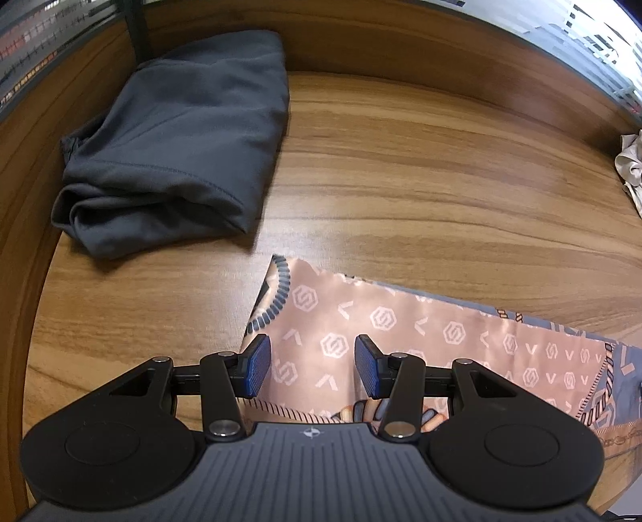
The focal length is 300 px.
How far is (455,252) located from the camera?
0.756 ft

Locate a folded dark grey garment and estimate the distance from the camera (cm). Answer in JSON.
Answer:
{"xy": [181, 141], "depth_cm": 19.9}

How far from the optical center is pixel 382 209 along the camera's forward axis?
9.67 inches

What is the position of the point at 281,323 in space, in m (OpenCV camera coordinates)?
(-0.021, 0.035, 0.187)

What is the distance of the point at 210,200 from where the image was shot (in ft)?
0.63

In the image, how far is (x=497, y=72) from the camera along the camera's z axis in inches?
12.78

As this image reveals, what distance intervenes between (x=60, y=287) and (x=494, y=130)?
1.754 feet

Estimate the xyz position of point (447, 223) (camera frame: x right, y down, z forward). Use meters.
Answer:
(0.117, -0.038, 0.244)

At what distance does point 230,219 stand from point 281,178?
0.07 meters

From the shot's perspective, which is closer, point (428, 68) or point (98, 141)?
point (98, 141)

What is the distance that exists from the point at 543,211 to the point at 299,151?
285 millimetres

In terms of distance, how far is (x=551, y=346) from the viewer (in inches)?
7.65

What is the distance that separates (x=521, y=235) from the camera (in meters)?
0.25

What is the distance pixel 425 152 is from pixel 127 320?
317 mm

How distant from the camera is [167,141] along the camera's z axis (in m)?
0.20

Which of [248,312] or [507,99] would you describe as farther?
[507,99]

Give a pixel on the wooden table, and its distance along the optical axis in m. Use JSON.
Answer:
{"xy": [441, 181], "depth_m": 0.269}

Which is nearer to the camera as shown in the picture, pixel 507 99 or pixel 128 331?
pixel 128 331

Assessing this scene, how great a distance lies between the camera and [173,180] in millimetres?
179
